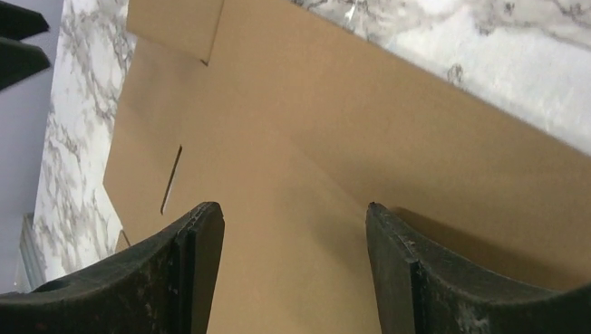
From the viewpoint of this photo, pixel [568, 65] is 112 millimetres away.
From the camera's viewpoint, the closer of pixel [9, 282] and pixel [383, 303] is pixel [383, 303].
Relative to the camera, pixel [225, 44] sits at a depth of 241 millimetres.
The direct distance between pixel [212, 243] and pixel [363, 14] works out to 113 millimetres.
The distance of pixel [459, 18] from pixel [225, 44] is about 147 millimetres.
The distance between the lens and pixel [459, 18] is 136 millimetres.
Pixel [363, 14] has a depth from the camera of 167 millimetres.
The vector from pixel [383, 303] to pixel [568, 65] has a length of 88 millimetres.
